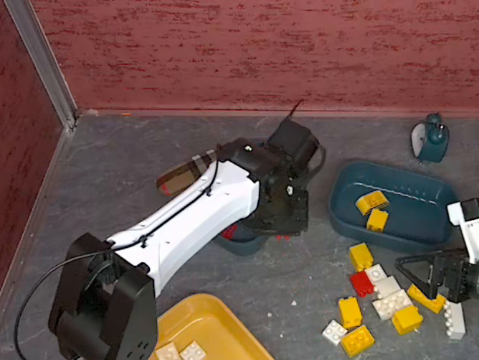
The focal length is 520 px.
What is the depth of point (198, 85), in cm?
122.1
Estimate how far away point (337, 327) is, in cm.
90.1
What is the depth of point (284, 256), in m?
1.01
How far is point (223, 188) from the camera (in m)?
0.59
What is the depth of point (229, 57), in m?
1.15
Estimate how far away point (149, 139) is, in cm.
120.0
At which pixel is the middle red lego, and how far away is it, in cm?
(361, 282), 96.4 cm
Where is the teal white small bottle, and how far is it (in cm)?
(429, 139), 110.3 cm
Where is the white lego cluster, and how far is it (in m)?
(391, 297), 0.941 m
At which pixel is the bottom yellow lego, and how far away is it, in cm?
(356, 342), 88.8 cm
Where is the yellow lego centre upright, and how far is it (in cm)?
(350, 312), 90.7 cm
